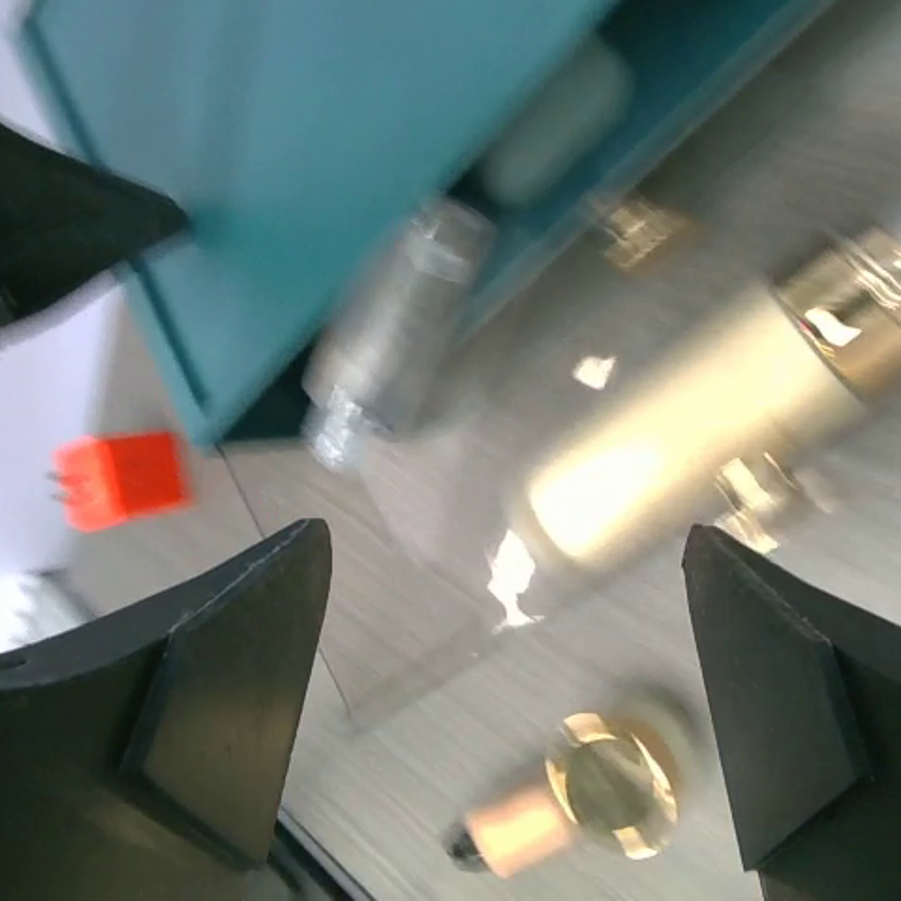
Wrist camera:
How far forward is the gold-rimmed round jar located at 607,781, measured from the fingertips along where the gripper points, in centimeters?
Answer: 1.2 centimeters
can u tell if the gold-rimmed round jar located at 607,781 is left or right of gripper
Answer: right
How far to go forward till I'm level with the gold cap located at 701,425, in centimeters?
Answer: 5.8 centimeters
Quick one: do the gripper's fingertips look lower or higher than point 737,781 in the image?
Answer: higher
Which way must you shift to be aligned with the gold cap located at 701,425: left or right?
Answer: right
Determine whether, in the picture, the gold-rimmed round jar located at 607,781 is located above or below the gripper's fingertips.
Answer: below
